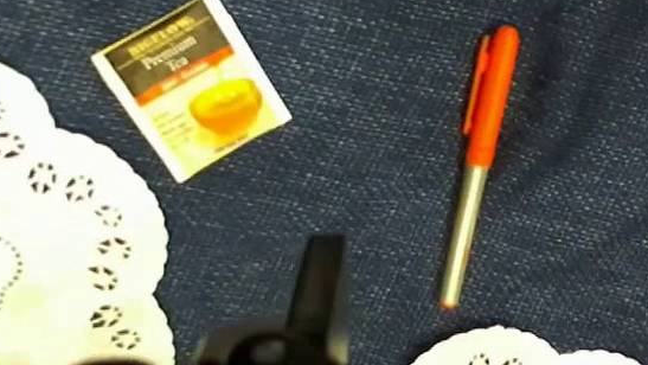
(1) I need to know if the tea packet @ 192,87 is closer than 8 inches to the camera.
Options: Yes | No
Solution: No
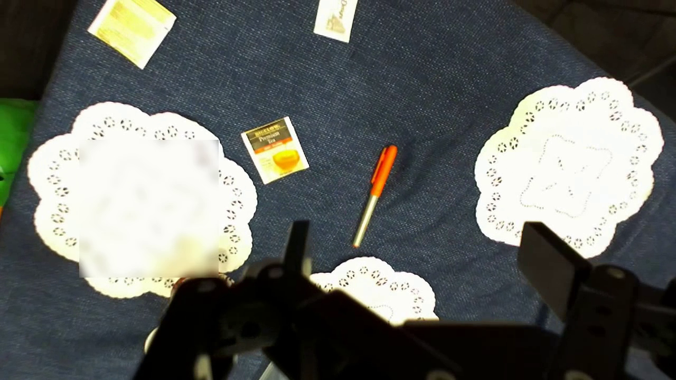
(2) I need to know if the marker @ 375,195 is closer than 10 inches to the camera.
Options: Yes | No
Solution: No
